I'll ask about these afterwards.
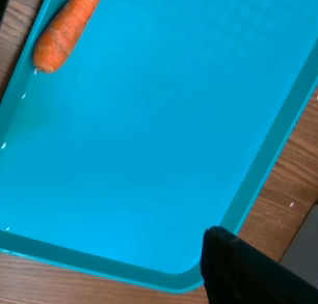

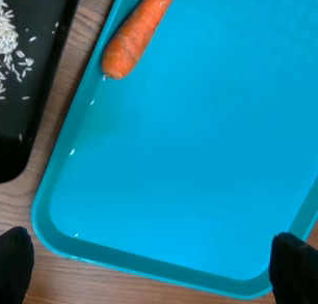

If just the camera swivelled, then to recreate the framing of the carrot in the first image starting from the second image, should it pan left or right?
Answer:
right
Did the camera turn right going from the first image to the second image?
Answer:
no
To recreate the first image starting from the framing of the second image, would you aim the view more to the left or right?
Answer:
right
